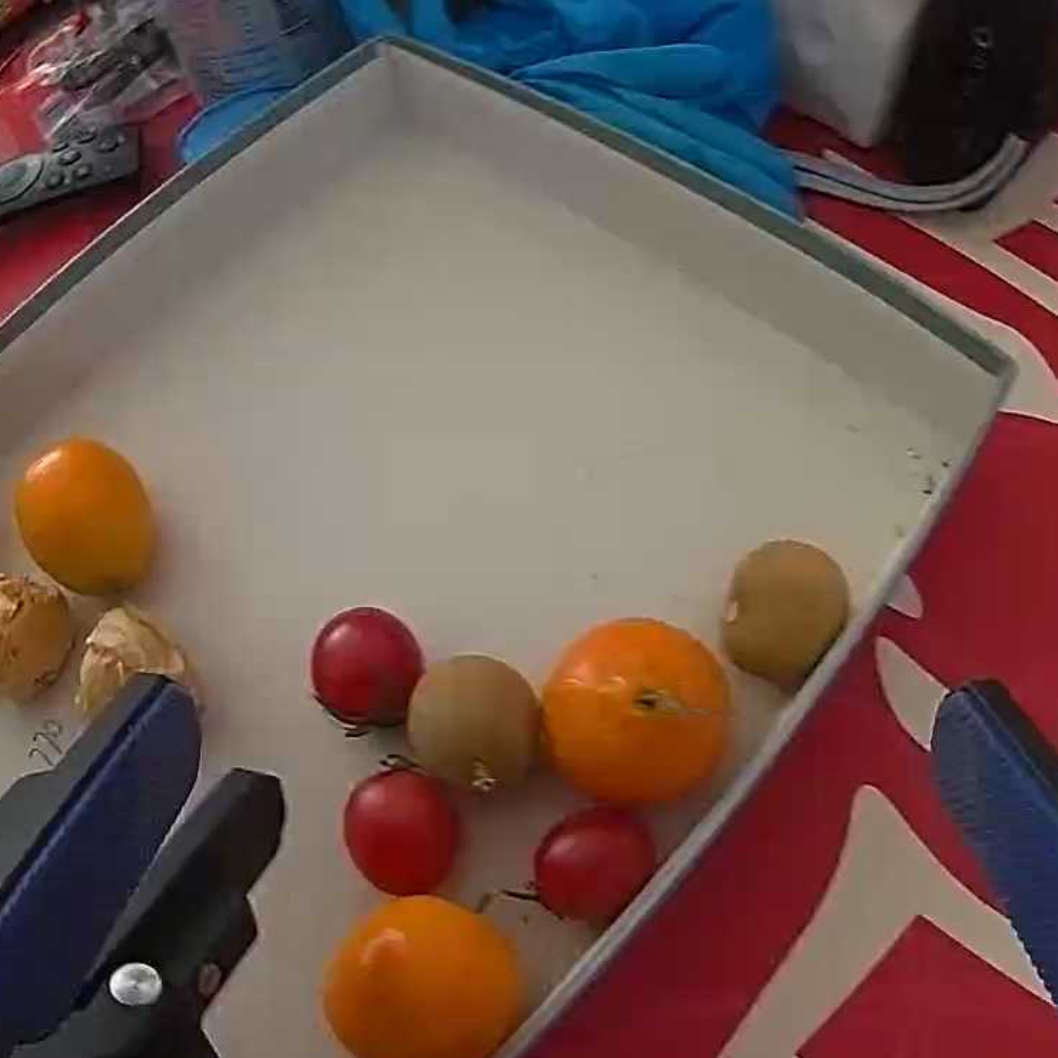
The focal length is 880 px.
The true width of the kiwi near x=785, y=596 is 2.4 cm.
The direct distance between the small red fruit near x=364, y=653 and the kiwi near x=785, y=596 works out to 8.1 cm.
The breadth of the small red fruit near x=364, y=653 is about 2.1 cm.
